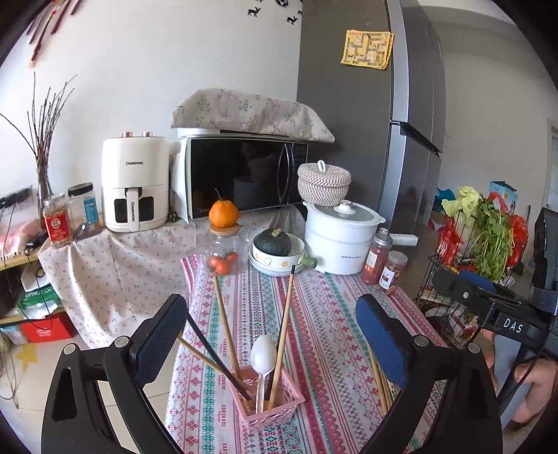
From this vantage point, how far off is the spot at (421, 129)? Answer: 69.2 cm.
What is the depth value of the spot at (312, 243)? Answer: 63.2 cm.
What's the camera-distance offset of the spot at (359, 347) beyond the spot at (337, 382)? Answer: 7.5 cm.
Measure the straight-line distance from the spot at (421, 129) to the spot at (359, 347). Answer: 91.1 cm.
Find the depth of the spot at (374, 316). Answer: 8.9 cm.
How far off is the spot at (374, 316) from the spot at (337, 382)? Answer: 32.1 cm.
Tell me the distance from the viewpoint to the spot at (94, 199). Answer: 48.1 cm.
